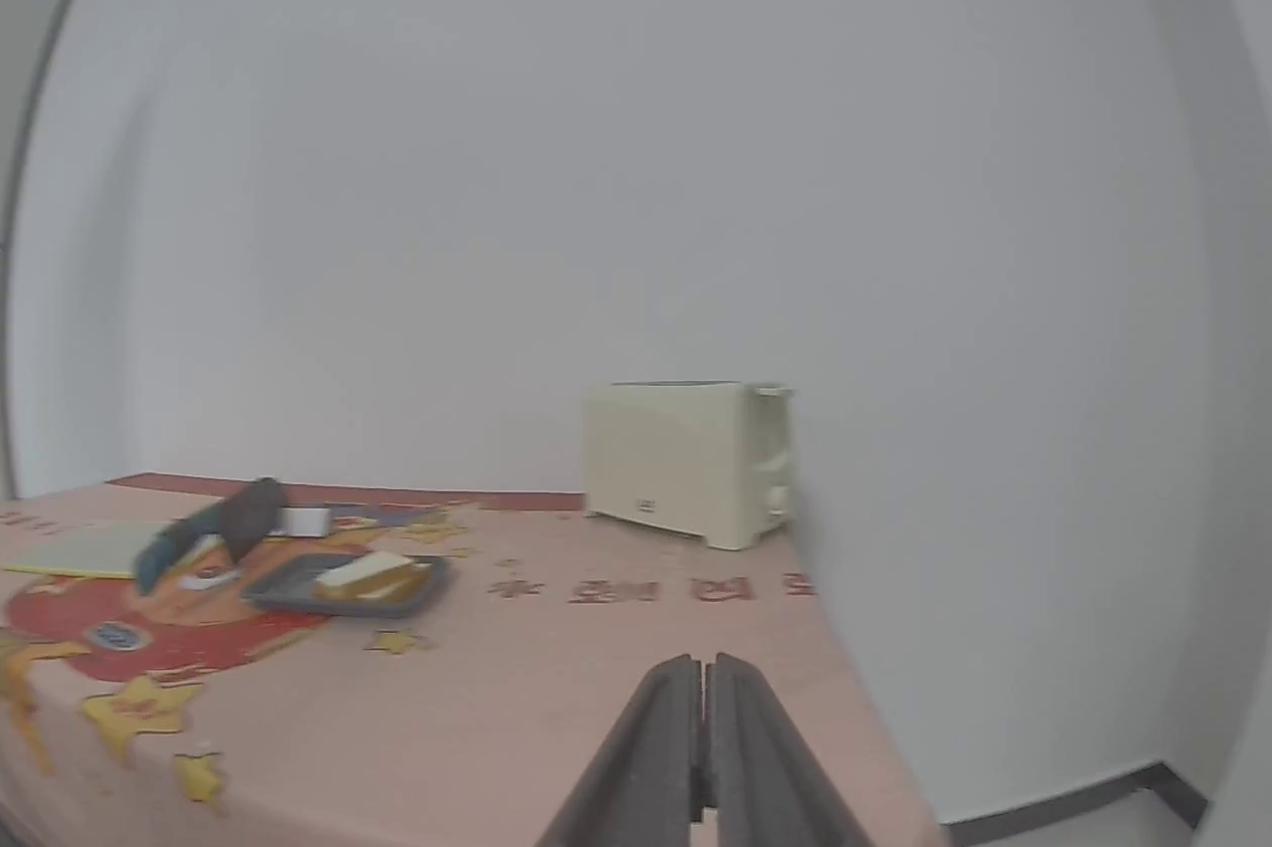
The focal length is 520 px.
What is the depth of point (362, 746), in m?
0.195
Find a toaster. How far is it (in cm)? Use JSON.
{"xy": [692, 457], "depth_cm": 51.5}
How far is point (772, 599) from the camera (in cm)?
38.6
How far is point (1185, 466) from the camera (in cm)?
74.5
